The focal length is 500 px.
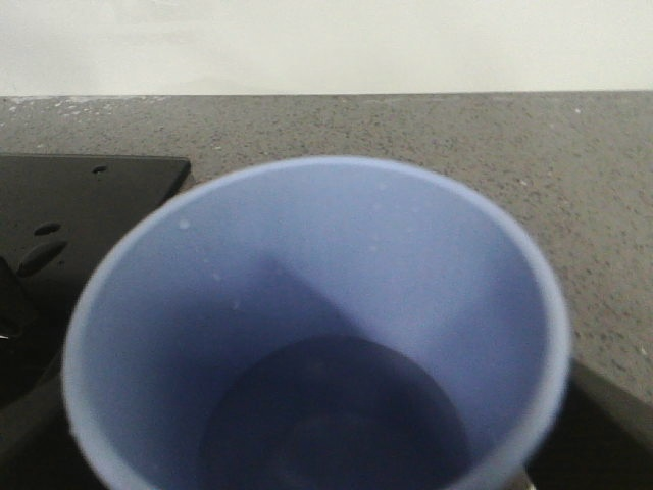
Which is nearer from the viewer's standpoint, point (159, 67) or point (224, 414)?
point (224, 414)

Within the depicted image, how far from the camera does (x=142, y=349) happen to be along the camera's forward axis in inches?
3.60

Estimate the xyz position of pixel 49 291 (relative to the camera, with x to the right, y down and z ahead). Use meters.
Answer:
(-0.127, 0.027, 0.236)

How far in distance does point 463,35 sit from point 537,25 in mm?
46

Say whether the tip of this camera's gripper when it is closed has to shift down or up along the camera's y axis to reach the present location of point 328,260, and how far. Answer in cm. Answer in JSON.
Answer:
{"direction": "up", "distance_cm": 2.5}

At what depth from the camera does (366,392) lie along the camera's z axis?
12.3 centimetres

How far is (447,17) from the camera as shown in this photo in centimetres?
33.3

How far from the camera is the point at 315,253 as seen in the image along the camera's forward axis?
0.378 feet

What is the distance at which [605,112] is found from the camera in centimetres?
33.5

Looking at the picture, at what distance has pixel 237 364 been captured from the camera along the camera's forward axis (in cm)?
11.8

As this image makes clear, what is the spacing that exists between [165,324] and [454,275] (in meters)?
0.058

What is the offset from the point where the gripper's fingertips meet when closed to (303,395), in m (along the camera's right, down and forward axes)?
(-0.008, 0.008, 0.006)

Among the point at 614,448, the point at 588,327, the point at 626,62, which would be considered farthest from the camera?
the point at 626,62

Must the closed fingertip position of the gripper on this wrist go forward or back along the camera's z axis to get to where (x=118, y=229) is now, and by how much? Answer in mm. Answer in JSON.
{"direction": "forward", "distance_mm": 152}

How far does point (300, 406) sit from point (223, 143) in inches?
9.51

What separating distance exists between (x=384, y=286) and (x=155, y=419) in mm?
55

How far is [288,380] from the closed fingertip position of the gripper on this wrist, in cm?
1.4

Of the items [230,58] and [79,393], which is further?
[230,58]

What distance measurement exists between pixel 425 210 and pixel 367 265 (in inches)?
0.83

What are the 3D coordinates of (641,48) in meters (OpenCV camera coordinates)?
(0.210, -0.122, 0.334)

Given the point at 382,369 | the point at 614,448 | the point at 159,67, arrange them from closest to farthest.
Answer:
the point at 614,448
the point at 382,369
the point at 159,67

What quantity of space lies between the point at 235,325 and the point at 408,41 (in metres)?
0.288

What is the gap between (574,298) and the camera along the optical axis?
8.79 inches

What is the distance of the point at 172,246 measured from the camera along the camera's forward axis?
0.096 metres

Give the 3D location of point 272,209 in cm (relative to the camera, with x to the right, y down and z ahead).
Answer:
(-1.1, -0.5, 10.8)

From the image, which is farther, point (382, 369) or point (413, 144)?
point (413, 144)

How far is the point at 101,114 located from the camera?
1.232ft
